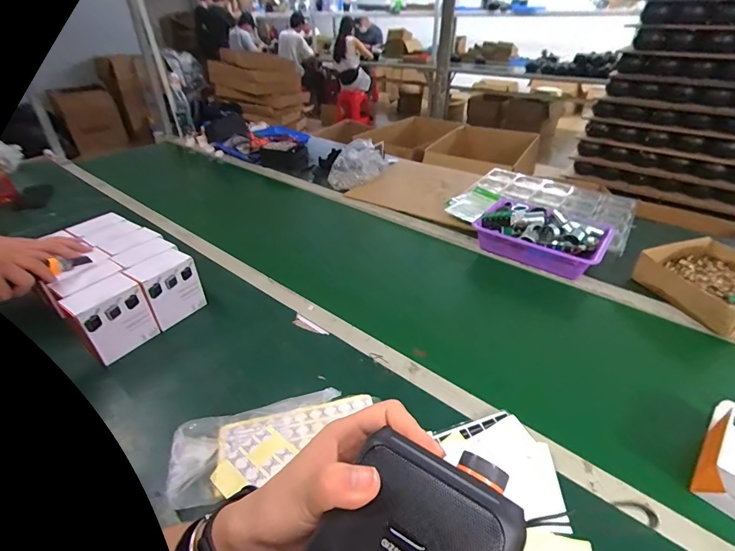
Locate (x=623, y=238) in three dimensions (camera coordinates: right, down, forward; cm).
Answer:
(63.1, -9.2, 92.0)

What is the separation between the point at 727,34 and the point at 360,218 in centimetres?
184.2

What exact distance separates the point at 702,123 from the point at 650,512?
2.105 metres

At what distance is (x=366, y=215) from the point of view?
3.855 feet

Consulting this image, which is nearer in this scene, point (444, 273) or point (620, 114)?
point (444, 273)

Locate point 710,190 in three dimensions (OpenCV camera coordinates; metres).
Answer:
(1.697, -0.423, 1.845)

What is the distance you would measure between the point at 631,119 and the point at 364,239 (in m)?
1.678

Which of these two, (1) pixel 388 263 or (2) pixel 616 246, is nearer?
(2) pixel 616 246

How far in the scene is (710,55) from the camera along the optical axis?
1.661 m

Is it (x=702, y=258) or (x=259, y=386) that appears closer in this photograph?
(x=259, y=386)

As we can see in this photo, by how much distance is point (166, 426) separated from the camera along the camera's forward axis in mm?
556

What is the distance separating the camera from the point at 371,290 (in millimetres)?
1183

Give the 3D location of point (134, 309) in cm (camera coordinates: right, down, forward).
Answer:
(-39.8, 5.9, 63.9)

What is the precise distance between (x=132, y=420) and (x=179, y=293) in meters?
0.237

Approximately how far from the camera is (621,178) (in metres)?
2.031

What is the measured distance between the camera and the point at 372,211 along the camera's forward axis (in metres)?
1.146

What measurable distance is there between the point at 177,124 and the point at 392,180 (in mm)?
1361

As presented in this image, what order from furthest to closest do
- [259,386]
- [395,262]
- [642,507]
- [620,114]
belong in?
[620,114], [395,262], [259,386], [642,507]

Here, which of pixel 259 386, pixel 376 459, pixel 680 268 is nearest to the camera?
pixel 376 459

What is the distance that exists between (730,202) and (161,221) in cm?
249.1

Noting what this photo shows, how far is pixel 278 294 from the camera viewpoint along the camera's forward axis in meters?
0.792

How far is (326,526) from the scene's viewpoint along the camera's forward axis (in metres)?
0.186

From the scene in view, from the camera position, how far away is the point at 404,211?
1.113 metres
